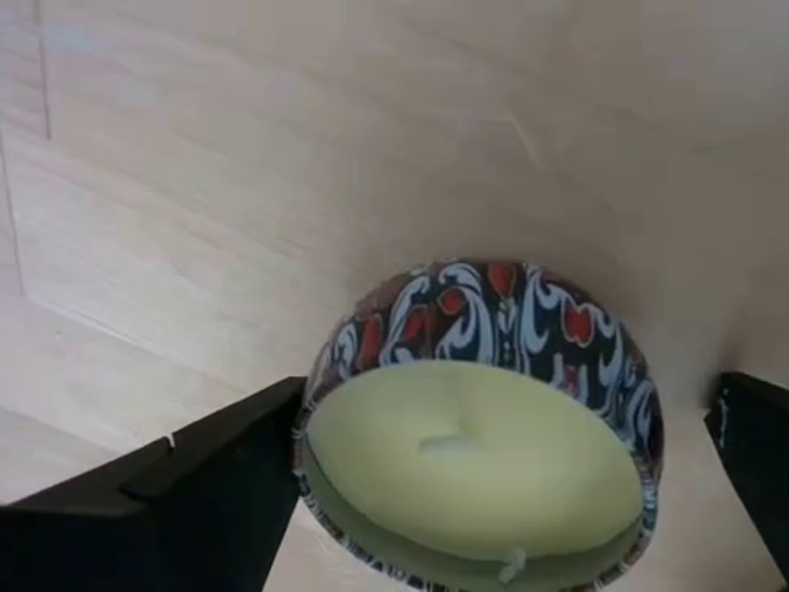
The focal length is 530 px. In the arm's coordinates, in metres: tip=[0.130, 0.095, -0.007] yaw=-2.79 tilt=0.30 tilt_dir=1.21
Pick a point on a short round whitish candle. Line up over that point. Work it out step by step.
Short round whitish candle: at (479, 425)
Where the gripper would land: (514, 391)
Error right in the picture ~ -0.003 m
Error up in the picture ~ 0.012 m (measured parallel to the ground, though from here the point appears below the landing spot)
Picture right, in the arm's axes = (cos(yaw), sin(yaw)) = (cos(-2.79), sin(-2.79)) = (-0.939, -0.344)
Picture up, in the arm's axes = (-sin(yaw), cos(yaw)) = (0.344, -0.939)
Move = error right * picture right + error up * picture up = -0.003 * (-0.939, -0.344) + 0.012 * (0.344, -0.939) = (0.007, -0.010) m
Goal = tip + move = (0.130, 0.095) + (0.007, -0.010) = (0.137, 0.085) m
Length of the move = sqrt(0.007**2 + (-0.010)**2) = 0.012 m
Lined up to begin with (within 0.02 m)? 0.012 < 0.02, so yes
